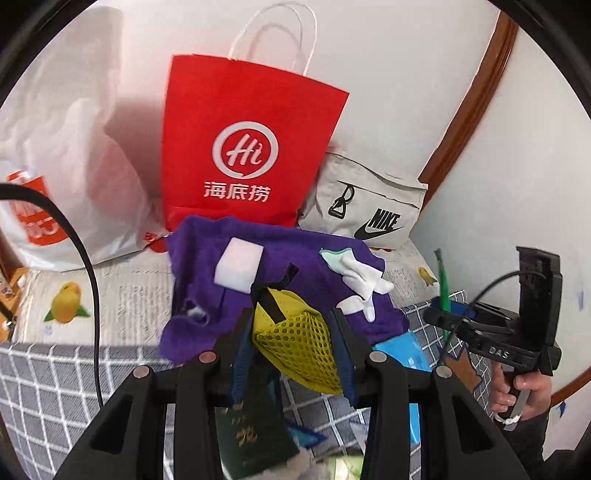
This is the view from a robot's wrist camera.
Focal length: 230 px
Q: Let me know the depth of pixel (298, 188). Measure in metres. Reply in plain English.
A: The camera sees pixel (298, 188) at a depth of 0.338 m.
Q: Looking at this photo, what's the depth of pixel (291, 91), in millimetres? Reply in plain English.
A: The estimated depth of pixel (291, 91) from the camera is 218 mm.
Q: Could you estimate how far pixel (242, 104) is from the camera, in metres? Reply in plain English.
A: Measured from the camera, pixel (242, 104) is 0.217 m away.
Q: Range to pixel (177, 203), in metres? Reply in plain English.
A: Measured from the camera, pixel (177, 203) is 0.302 m away.
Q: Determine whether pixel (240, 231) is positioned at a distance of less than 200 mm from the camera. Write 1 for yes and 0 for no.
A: 0
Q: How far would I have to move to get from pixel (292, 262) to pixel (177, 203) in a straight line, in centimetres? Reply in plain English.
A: The actual distance between pixel (292, 262) and pixel (177, 203) is close to 20.8 cm.
